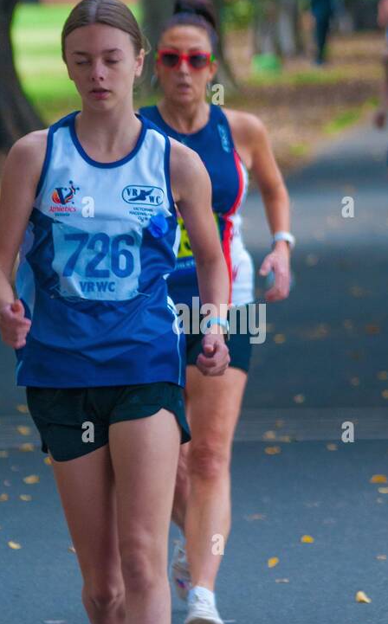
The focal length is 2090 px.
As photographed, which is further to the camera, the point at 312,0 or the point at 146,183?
the point at 312,0

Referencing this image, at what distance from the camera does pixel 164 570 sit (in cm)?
520

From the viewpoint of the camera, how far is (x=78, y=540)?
5.25 m

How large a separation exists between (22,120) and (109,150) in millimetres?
22948

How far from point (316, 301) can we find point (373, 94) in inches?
948

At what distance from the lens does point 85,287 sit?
5057 mm

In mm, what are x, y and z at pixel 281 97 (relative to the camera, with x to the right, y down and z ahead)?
(1608, -3926, 38211)

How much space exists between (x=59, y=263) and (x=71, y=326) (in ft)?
0.51

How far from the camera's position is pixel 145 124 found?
17.2 feet

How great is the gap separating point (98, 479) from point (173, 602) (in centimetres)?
229

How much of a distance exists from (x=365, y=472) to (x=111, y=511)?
14.2 ft

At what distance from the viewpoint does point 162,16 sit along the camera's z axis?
124ft

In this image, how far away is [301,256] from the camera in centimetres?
1799

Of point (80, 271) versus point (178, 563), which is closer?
point (80, 271)

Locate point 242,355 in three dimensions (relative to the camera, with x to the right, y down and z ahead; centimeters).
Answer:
(16, 15, 700)

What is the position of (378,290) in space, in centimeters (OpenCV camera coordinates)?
(138, -16, 1557)

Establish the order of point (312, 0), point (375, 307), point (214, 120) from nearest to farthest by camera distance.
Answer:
point (214, 120) < point (375, 307) < point (312, 0)

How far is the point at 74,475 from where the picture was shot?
16.9 ft

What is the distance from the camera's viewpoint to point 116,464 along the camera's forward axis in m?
5.10

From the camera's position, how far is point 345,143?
2954 centimetres

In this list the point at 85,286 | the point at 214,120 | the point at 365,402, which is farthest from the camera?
the point at 365,402

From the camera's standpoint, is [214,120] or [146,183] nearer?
[146,183]

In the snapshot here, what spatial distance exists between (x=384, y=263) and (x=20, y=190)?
40.4ft
